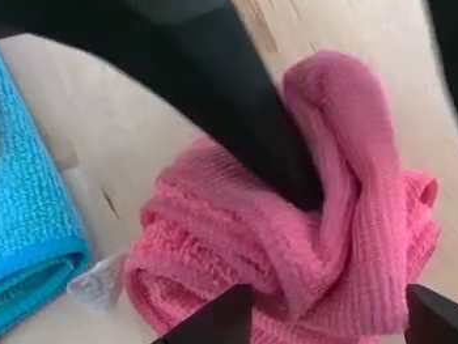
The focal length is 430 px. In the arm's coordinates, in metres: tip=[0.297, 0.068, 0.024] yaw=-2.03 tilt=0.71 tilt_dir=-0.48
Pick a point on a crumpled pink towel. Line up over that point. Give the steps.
Crumpled pink towel: at (297, 263)
Going straight down, the gripper lands at: (334, 299)
Gap right in the picture ≈ -0.010 m
Gap up in the picture ≈ 0.005 m
Picture right, in the arm's axes = (cos(yaw), sin(yaw)) = (cos(-2.03), sin(-2.03)) = (-0.443, -0.896)
Picture up, in the arm's axes = (-sin(yaw), cos(yaw)) = (0.896, -0.443)
Move = gap right × picture right + gap up × picture up = -0.010 × (-0.443, -0.896) + 0.005 × (0.896, -0.443) = (0.009, 0.007) m
Target = tip + move = (0.297, 0.068) + (0.009, 0.007) = (0.306, 0.075) m
Length of the move = √(0.009² + 0.007²) = 0.011 m
Lined up to begin with (within 0.02 m)? 0.011 < 0.02, so yes
